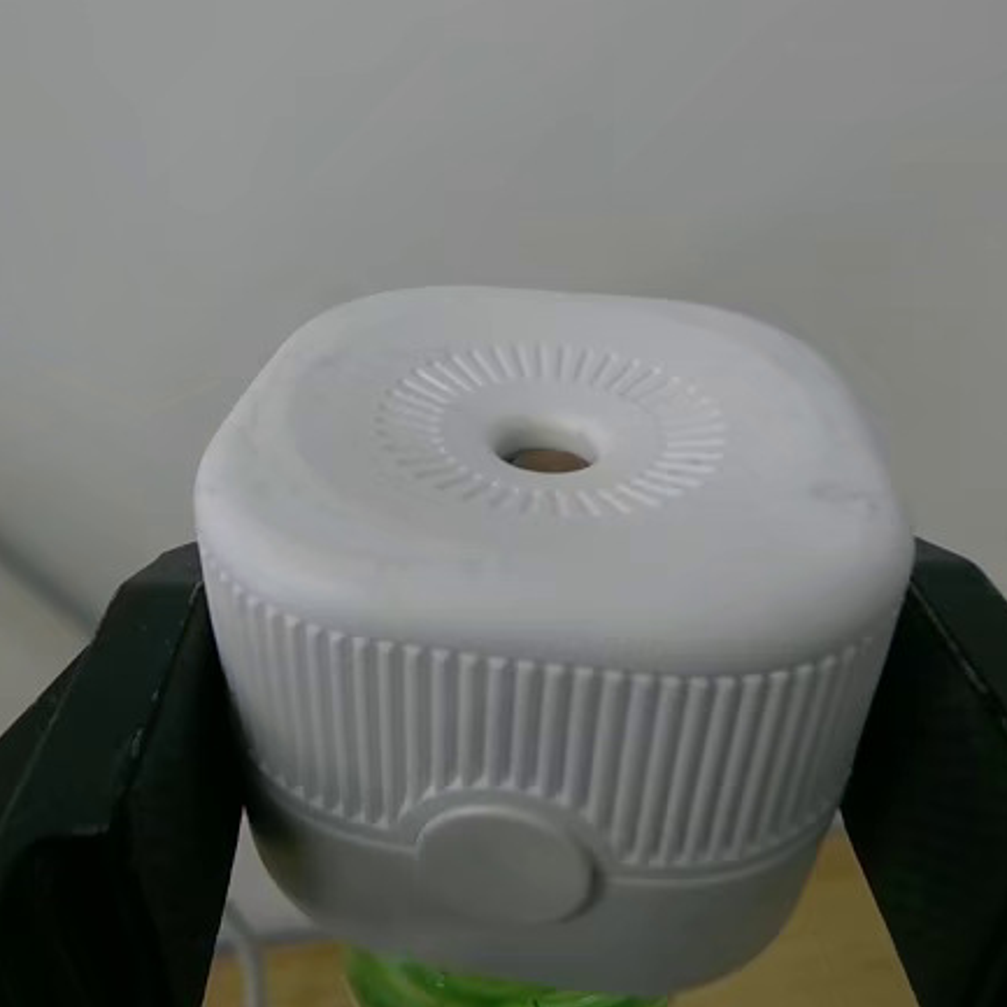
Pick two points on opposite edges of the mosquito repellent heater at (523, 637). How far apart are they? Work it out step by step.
True size ≈ 4.9 cm
Edge pixels: (212, 614), (880, 664)
Apparent size = √((880 − 212)² + (664 − 614)²) = 670 px
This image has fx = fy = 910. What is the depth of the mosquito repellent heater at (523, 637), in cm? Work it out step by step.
Depth = focal length × true size / apparent size = 910 × 4.9 / 670 = 6.7 cm
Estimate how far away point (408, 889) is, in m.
0.071
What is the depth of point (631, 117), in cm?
18.8
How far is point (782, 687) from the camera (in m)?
0.061
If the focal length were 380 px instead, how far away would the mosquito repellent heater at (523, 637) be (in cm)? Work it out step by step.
Depth = focal length × true size / apparent size = 380 × 4.9 / 670 = 2.8 cm
